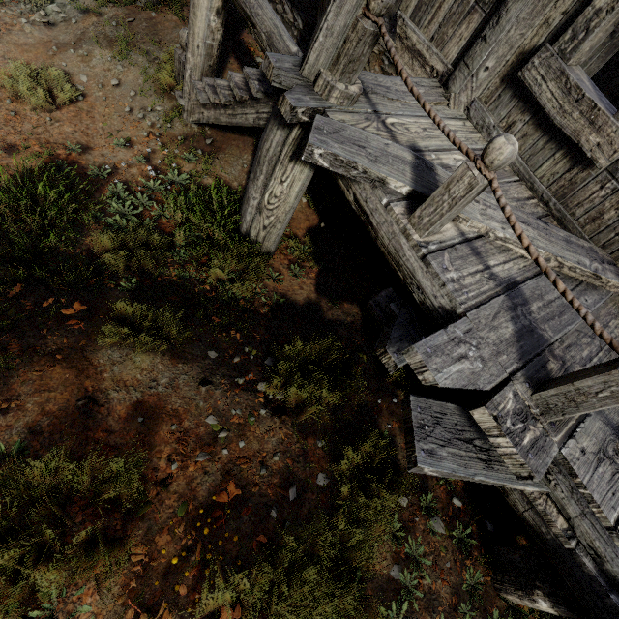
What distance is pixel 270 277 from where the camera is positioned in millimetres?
4578

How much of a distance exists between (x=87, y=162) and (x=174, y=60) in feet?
7.09

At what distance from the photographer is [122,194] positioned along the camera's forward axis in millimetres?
4270

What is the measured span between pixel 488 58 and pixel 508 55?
0.20 metres

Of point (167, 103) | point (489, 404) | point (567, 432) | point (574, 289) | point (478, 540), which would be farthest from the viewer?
point (167, 103)

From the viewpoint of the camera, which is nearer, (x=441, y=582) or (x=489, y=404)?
(x=489, y=404)

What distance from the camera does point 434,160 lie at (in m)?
3.07

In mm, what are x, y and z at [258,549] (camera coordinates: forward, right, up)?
(2359, -387, -1832)

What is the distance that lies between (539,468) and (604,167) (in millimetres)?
3136

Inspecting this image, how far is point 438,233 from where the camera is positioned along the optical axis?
8.35 feet

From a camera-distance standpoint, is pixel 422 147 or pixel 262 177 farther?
pixel 262 177

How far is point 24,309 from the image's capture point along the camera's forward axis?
2.84m

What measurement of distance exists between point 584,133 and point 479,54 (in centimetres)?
147

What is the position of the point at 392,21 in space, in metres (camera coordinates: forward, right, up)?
(4.29, 1.15, 3.99)

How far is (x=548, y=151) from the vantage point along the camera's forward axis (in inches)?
136

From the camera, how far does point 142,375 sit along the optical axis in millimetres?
2746

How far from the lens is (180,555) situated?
84.7 inches

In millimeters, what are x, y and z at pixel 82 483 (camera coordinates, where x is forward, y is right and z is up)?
(2055, -1506, -1153)

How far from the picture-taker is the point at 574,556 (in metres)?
2.06

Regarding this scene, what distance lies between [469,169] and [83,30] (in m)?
6.79

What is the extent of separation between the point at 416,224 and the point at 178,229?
3.06 meters

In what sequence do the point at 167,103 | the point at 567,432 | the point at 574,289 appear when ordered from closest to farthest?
1. the point at 567,432
2. the point at 574,289
3. the point at 167,103

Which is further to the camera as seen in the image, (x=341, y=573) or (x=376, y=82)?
(x=376, y=82)
